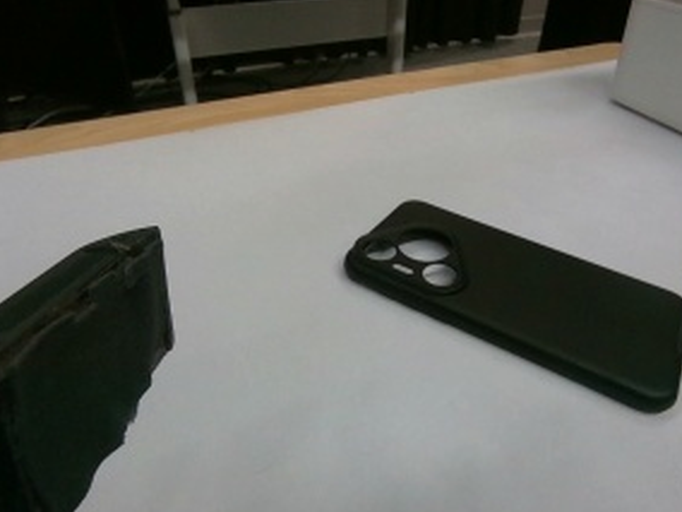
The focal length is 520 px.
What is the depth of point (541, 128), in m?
0.43
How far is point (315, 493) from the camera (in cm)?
18.5
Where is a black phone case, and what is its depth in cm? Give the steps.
Location: (548, 306)
Endpoints: (377, 228), (680, 362)
Size in the image = √((680 - 377)² + (362 - 228)²) = 331 px
Real size ≈ 15.8 cm
Distance = focal length · real size / size in the image = 520 · 15.8 / 331 = 24.8 cm
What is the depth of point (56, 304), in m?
0.06
